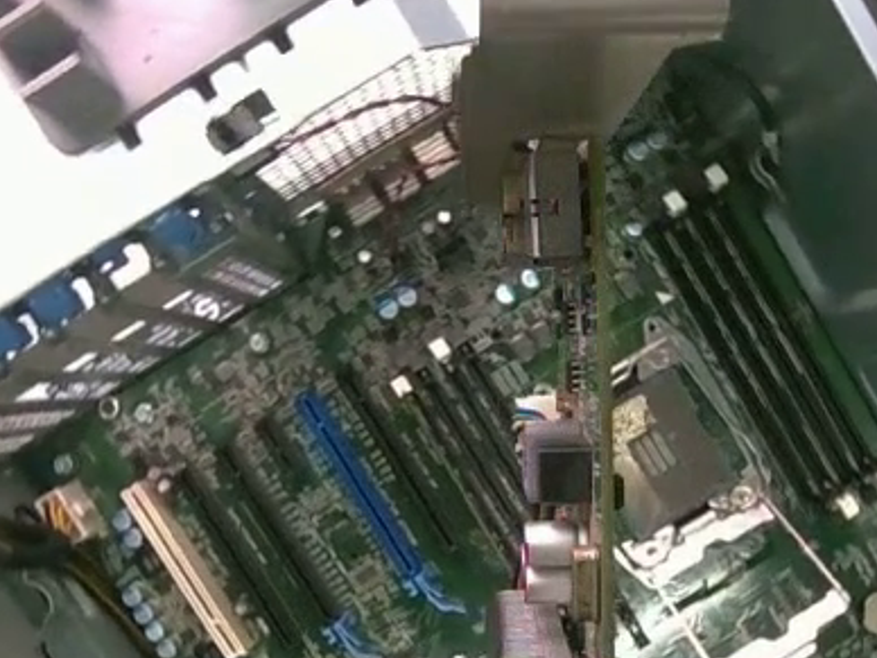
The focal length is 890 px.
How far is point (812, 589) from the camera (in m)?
0.392
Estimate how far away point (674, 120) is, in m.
0.377
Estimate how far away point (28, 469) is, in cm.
38.2
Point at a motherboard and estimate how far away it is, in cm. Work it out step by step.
Pixel: (304, 500)
Endpoints: (167, 657), (826, 342)
Size in the image = √((826 − 167)² + (657 − 342)²) = 730 px
Physical size ≈ 31.7 cm
Distance from the camera = focal length × physical size ÷ size in the image = 890 × 31.7 ÷ 730 = 38.6 cm
